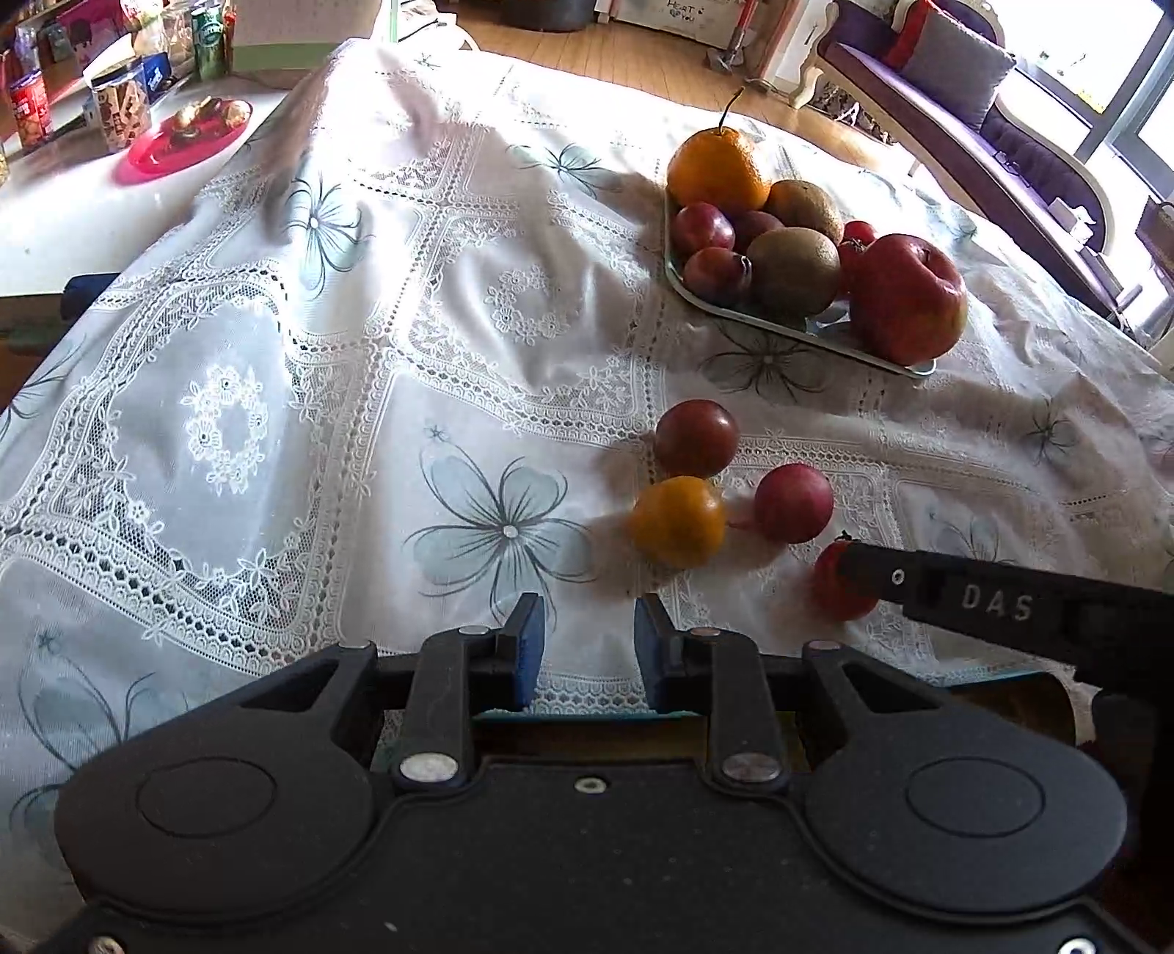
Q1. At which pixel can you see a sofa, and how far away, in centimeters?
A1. x=954, y=137, 105.1 centimeters

